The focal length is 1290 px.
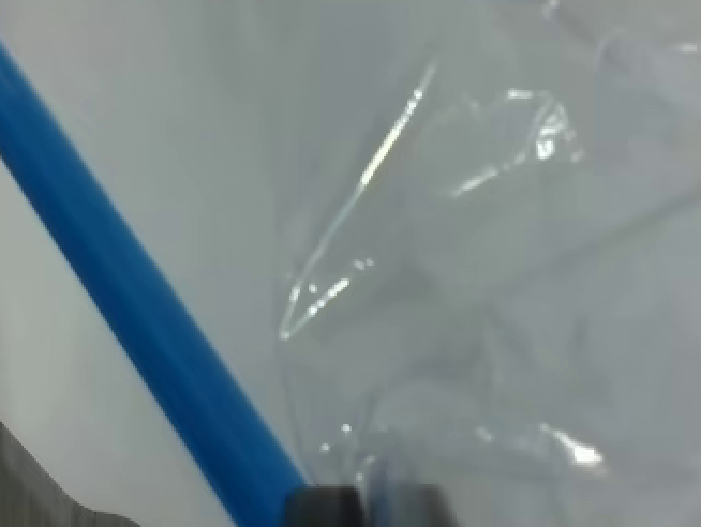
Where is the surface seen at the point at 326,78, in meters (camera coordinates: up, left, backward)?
(0.045, 0.006, -0.315)

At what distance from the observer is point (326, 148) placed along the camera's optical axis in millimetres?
331

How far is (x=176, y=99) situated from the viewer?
364mm

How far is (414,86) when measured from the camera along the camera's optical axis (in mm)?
298

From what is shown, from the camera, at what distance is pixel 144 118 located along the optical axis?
0.377 meters

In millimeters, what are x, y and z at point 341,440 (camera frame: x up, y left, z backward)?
(-47, 2, -345)

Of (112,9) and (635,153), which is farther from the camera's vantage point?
(112,9)

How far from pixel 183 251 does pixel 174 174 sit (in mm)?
25

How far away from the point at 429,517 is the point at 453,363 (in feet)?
0.688

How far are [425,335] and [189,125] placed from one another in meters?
0.094

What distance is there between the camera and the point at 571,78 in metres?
0.261

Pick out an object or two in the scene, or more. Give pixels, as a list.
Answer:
- blue strip (41,170)
- crinkled clear film (601,307)

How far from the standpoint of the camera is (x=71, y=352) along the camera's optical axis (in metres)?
0.448

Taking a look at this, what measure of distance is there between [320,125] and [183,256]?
0.259 ft

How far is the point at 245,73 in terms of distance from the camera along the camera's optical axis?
1.106 feet

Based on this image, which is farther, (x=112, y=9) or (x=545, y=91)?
(x=112, y=9)

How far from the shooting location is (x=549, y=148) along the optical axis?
0.906 feet
